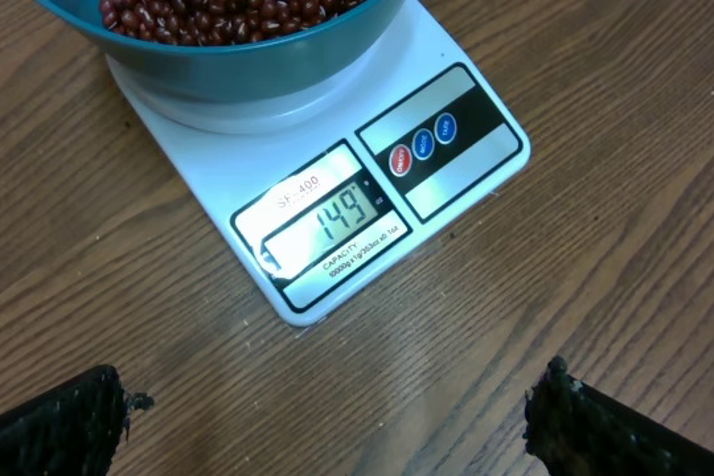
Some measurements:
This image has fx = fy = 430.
<question>From the camera's perspective on the wrist, up or down to point at the scale at (209, 158)?</question>
<answer>Up.</answer>
<question>How far must the arm move sideways so the gripper is aligned with the scale at (209, 158)? Report lengths in centimeters.</question>
<answer>Left 6 cm.</answer>
<question>How far in the gripper's pointing direction does the scale at (209, 158) lie beyond the fingertips? Report lengths in centimeters.</question>
<answer>13 cm.</answer>
